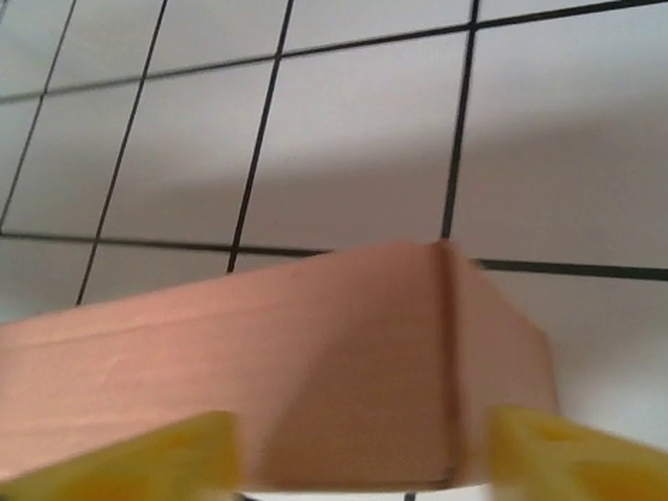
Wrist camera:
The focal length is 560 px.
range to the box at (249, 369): 4.3 inches
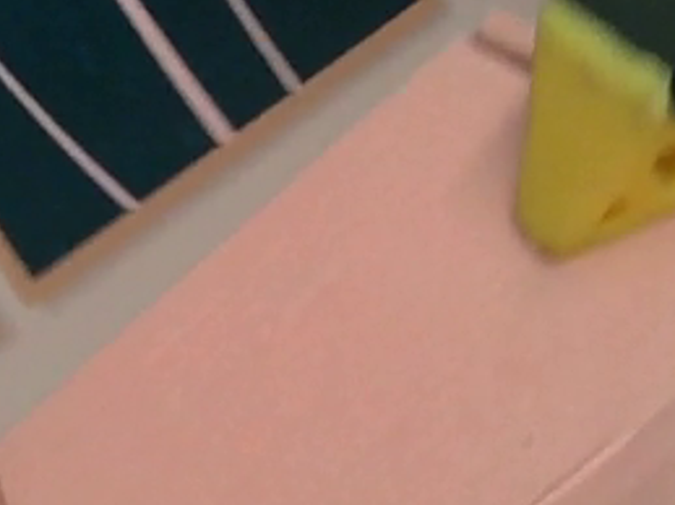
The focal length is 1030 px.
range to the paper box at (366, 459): 6.8 inches
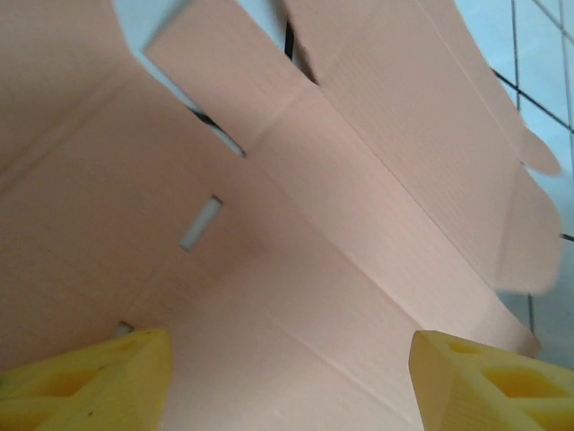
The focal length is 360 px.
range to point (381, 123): 6.6 inches
